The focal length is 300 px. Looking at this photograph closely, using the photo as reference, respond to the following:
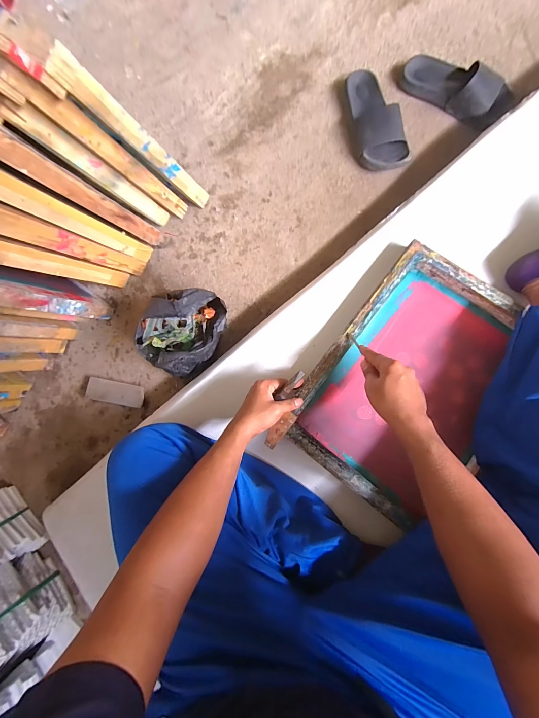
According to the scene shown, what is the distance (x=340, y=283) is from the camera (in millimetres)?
624

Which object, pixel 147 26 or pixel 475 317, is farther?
pixel 147 26

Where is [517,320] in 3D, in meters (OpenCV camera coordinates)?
(0.438, -0.068, 0.522)

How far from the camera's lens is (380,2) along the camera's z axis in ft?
2.46

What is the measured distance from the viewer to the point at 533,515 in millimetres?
394

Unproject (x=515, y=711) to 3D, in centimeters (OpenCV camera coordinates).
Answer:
(21.4, 30.6, 25.6)

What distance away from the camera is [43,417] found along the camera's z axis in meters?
0.71

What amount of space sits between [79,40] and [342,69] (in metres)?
0.74

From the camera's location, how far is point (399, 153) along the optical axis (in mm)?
685

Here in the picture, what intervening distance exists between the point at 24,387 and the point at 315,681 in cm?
78.7

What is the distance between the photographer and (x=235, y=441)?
47.4cm

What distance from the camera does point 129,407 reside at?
69.6cm

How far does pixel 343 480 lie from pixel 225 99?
96.4 cm

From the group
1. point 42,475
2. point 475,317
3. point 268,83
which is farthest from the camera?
point 268,83

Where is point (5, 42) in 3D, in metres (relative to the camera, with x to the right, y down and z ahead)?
(-0.288, -0.347, 0.323)

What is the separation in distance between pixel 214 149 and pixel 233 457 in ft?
2.50

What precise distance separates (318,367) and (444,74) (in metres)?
0.76

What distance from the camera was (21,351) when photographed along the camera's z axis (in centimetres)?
63.1

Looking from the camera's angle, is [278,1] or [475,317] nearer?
[475,317]

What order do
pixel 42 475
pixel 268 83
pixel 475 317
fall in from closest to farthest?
pixel 475 317
pixel 42 475
pixel 268 83

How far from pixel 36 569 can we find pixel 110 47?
132.1 centimetres

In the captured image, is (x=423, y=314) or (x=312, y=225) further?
(x=312, y=225)

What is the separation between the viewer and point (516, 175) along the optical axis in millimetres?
606
